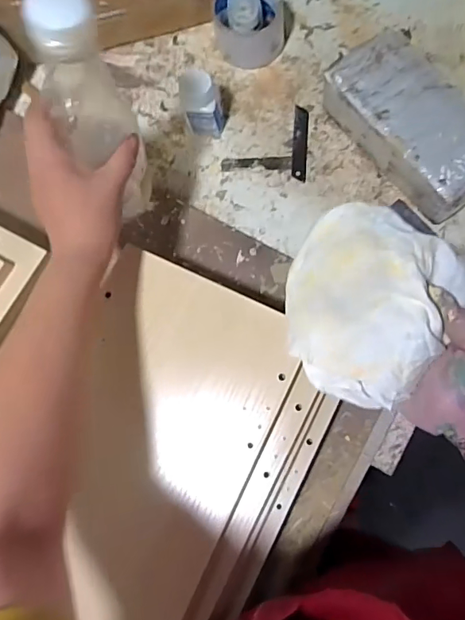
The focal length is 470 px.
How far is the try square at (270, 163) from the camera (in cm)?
55.4
